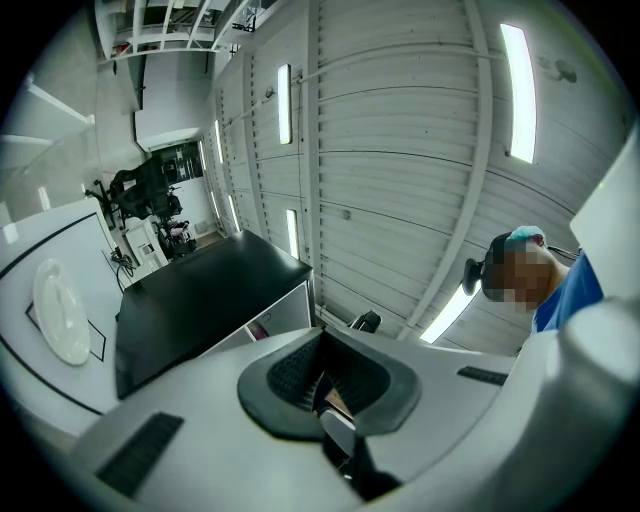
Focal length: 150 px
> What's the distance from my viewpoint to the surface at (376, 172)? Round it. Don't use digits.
One hundred sixty-one centimetres
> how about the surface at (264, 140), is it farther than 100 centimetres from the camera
Yep
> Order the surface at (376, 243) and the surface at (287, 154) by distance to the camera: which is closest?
The surface at (376, 243)
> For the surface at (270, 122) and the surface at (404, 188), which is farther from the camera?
The surface at (270, 122)
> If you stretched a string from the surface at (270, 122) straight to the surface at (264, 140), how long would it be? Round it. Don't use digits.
Forty-one centimetres
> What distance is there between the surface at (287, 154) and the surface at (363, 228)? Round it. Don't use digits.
One hundred eighty-six centimetres
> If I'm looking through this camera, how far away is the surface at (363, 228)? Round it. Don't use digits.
Two hundred seven centimetres
